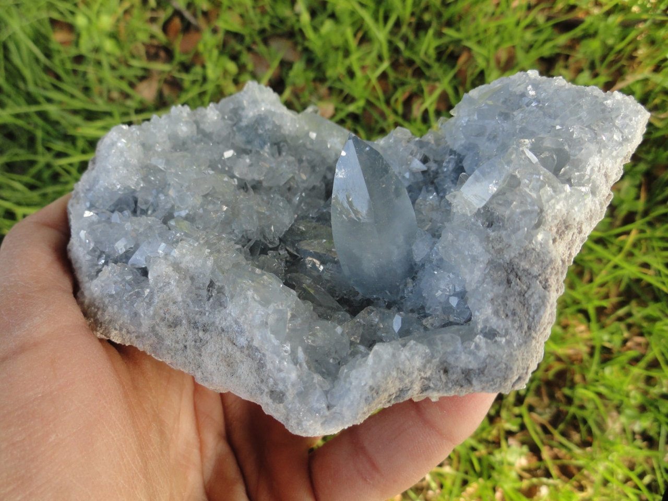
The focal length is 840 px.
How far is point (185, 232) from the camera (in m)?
0.187
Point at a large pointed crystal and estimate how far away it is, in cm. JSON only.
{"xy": [371, 221], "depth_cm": 17.9}
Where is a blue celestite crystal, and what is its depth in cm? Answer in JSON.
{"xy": [345, 243], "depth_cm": 18.2}
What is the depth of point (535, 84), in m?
0.194
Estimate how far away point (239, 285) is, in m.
0.177
